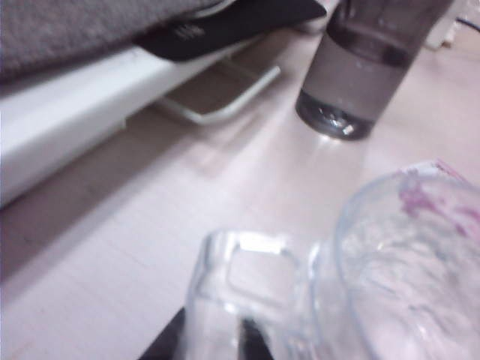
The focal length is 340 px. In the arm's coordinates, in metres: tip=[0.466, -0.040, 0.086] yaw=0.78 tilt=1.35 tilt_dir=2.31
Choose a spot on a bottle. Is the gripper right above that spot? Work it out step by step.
Bottle: pixel (360, 67)
Spot straight below the gripper: below the picture
Gap right in the picture ≈ 0.088 m
Gap up in the picture ≈ 0.191 m
Picture right, in the arm's axes = (cos(yaw), sin(yaw)) = (cos(0.78), sin(0.78)) = (0.711, 0.703)
Picture up, in the arm's axes = (-sin(yaw), cos(yaw)) = (-0.703, 0.711)
Move = gap right * picture right + gap up * picture up = 0.088 * (0.711, 0.703) + 0.191 * (-0.703, 0.711) = (-0.072, 0.198) m
New position = tip + move = (0.466, -0.040) + (-0.072, 0.198) = (0.394, 0.158) m
Distance to move = sqrt((-0.072)^2 + 0.198^2) = 0.211 m
Lined up (within 0.02 m)? 0.211 >= 0.02, so no
